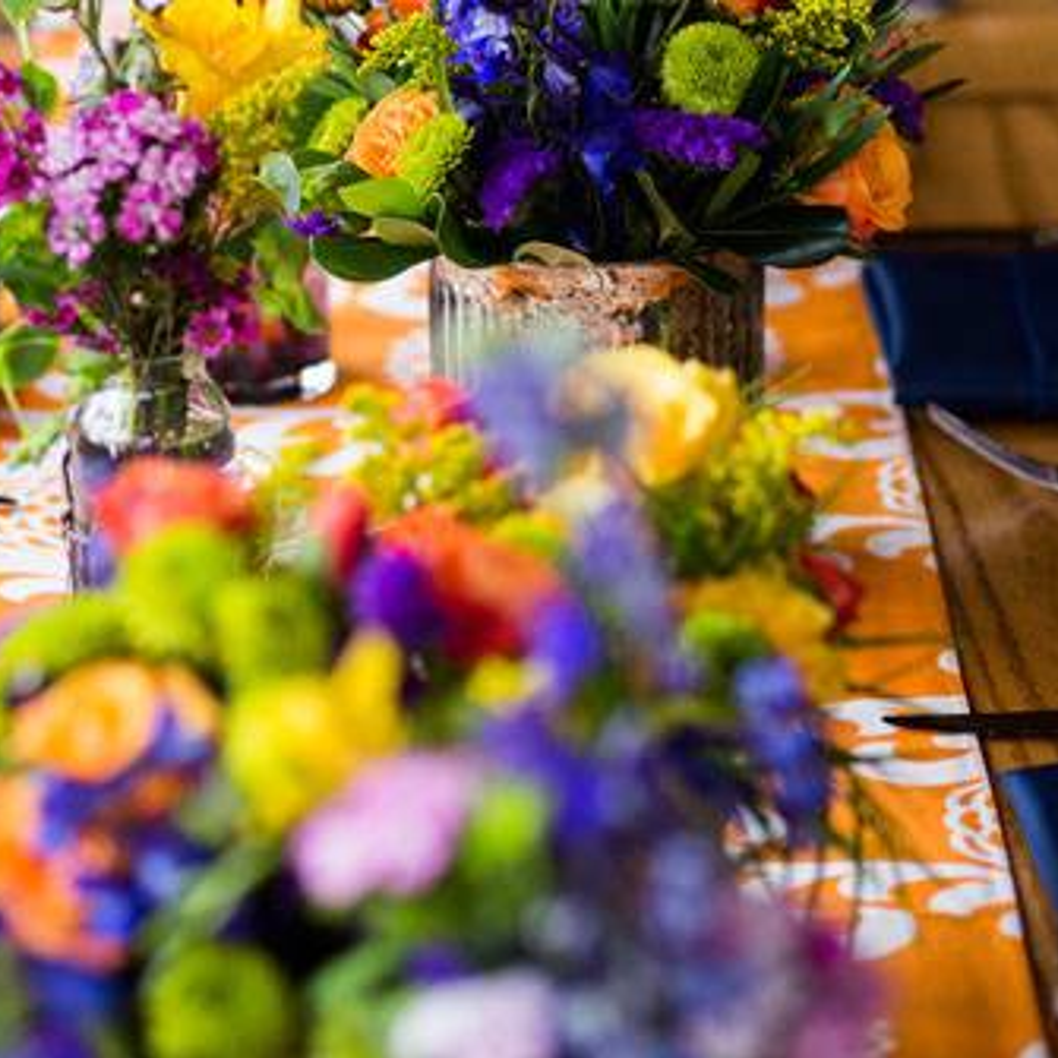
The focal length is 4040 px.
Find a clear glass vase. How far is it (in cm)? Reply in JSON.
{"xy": [598, 311], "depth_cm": 142.2}
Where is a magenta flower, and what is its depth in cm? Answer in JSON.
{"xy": [386, 829], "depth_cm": 87.6}
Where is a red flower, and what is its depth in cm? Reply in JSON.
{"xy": [475, 582], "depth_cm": 97.6}
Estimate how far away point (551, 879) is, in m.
0.88
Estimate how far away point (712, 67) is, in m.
1.36
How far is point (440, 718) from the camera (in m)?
0.95
